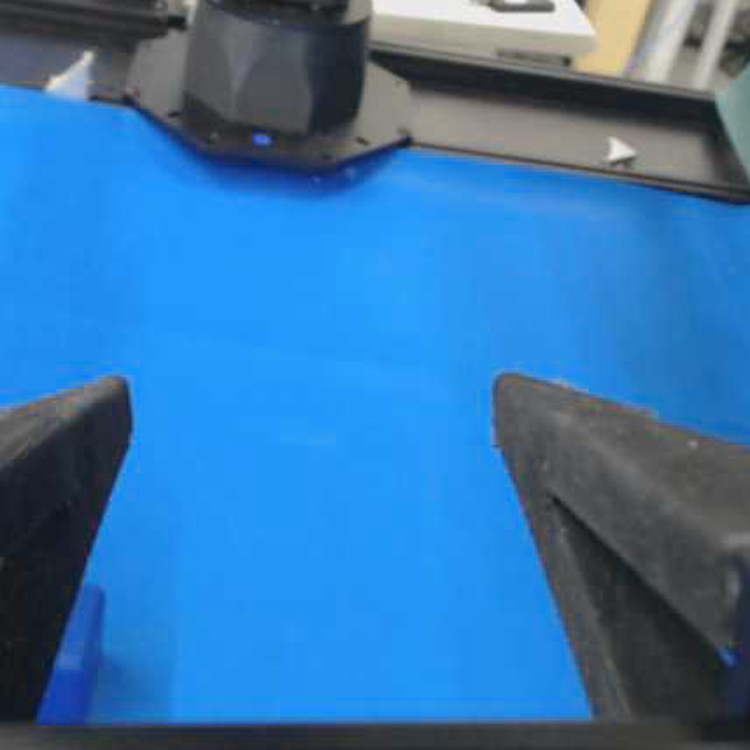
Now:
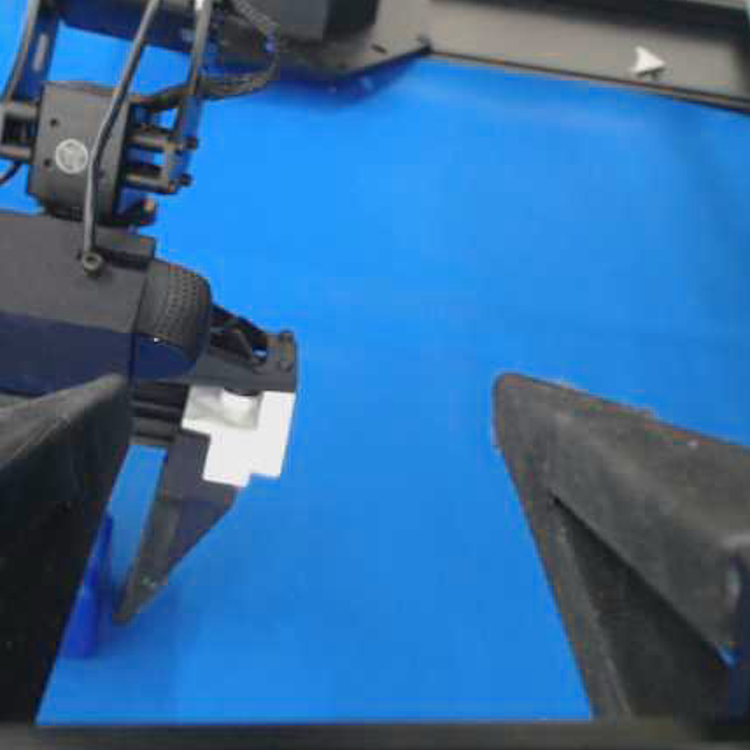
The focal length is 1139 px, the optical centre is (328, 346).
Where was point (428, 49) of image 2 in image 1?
[409, 141]
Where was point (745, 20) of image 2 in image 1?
[713, 111]
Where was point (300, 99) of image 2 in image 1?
[286, 189]
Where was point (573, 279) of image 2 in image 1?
[552, 361]
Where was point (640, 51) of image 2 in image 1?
[613, 141]
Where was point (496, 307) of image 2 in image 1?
[478, 388]
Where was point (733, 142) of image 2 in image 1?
[704, 228]
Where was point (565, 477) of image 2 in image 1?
on the gripper
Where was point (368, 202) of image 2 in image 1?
[353, 288]
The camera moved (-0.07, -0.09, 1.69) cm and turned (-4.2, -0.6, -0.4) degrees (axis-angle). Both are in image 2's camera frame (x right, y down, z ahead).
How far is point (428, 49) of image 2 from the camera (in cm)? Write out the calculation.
In image 1: (409, 141)
Lens distortion: small
Without the rotation = (409, 141) rotated by (4.2, 0.6, 0.4) degrees = (424, 54)
Parallax in y = 54 - 49 = 5 px, too small to triangulate
Estimated depth ≈ 72.9 cm
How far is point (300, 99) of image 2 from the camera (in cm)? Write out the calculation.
In image 1: (286, 189)
Lens distortion: small
Without the rotation = (286, 189) rotated by (4.2, 0.6, 0.4) degrees = (299, 103)
Parallax in y = 103 - 99 = 4 px, too small to triangulate
Estimated depth ≈ 68.9 cm
